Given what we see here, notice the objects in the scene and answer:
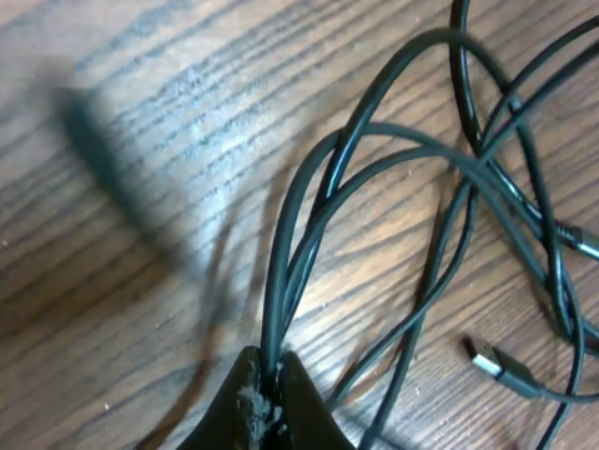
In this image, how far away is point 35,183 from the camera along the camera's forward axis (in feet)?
0.377

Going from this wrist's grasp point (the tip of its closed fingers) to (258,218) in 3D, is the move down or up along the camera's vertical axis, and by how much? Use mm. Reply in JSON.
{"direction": "up", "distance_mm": 36}

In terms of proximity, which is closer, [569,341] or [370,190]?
[370,190]

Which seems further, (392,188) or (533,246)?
(533,246)

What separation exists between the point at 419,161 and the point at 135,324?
0.121 metres

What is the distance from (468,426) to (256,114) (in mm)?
156

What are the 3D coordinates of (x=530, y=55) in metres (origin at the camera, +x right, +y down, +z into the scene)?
(0.102, -0.075, 0.184)

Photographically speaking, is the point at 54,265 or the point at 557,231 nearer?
the point at 54,265

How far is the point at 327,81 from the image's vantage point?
0.148m

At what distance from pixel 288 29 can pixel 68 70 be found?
0.074m

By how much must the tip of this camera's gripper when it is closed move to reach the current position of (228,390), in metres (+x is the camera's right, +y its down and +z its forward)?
(-0.006, -0.005, -0.025)

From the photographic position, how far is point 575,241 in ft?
0.627

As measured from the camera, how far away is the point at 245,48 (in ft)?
0.449

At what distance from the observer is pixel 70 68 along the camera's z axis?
11.8 cm

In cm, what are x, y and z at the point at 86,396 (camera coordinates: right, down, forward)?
(-6.6, 5.3, 12.1)

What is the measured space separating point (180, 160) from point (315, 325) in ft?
0.246

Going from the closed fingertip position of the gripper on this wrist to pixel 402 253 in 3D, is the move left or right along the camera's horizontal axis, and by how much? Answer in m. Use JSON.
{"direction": "right", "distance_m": 0.047}

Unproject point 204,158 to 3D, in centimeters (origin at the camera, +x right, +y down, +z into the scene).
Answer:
(-3.2, -2.2, 13.3)

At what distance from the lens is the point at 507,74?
7.05 inches

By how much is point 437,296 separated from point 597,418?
118 millimetres

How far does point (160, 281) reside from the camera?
0.129 m

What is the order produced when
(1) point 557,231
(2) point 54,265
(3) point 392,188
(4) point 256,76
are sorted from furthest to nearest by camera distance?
(1) point 557,231
(3) point 392,188
(4) point 256,76
(2) point 54,265

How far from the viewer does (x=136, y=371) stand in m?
0.127

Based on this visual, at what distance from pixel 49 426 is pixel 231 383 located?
0.084 m

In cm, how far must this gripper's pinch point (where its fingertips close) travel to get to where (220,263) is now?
5.0

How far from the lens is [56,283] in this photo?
4.63 inches

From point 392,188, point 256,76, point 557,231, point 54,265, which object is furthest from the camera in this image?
point 557,231
